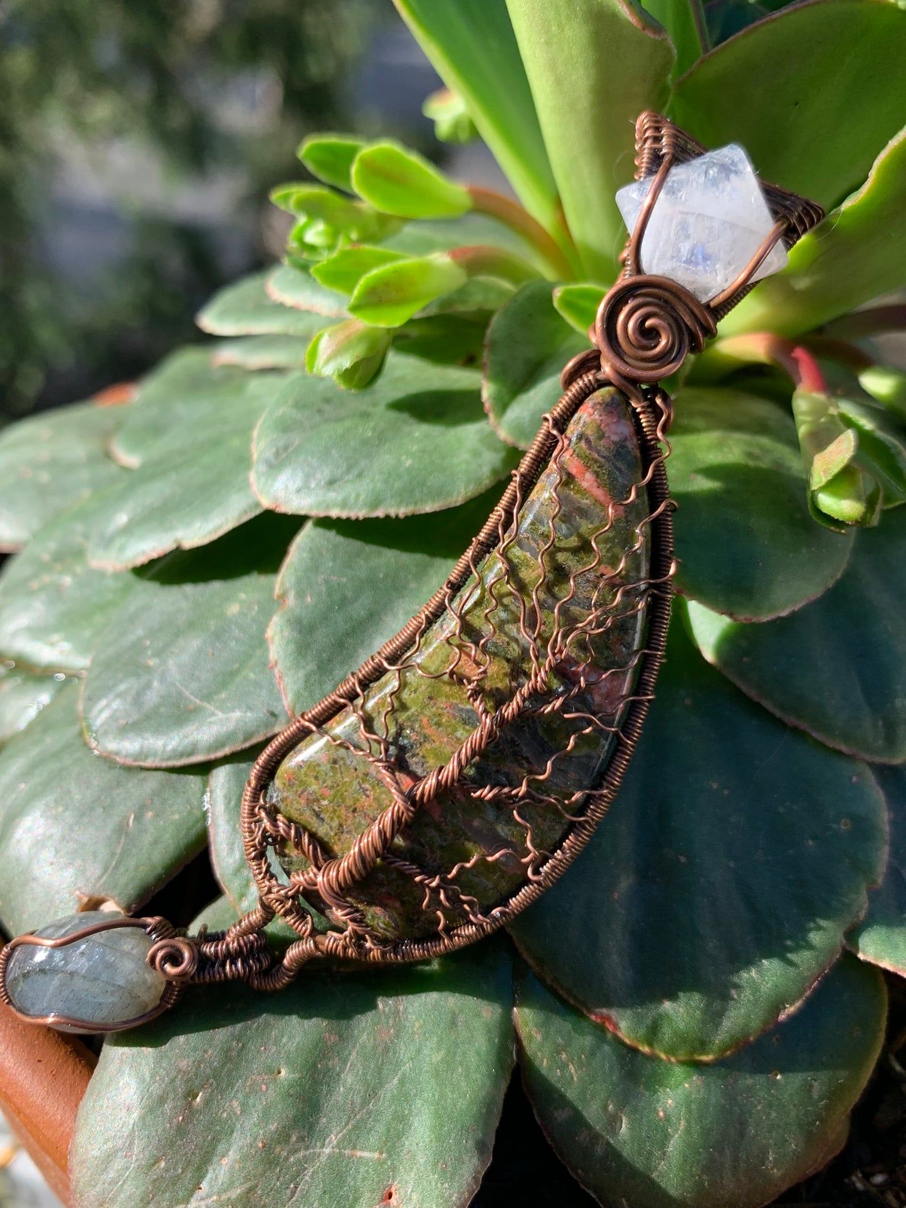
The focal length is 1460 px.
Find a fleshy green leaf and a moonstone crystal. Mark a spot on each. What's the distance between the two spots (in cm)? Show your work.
Fleshy green leaf: at (710, 875), depth ≈ 13.9 cm
Moonstone crystal: at (705, 222), depth ≈ 12.0 cm
Difference across the image ≈ 5.7 cm
Depth difference = 13.9 - 12.0 = 1.9 cm
Distance = sqrt(difference across the image^2 + depth difference^2) = sqrt(5.7^2 + 1.9^2) = 6.0 cm
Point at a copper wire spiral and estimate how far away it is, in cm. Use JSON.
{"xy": [649, 329], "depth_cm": 12.2}
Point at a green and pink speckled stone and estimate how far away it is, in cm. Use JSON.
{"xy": [453, 716], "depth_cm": 12.7}
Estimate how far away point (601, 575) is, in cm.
12.5
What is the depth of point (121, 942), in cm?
13.6
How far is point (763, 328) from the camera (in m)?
0.159
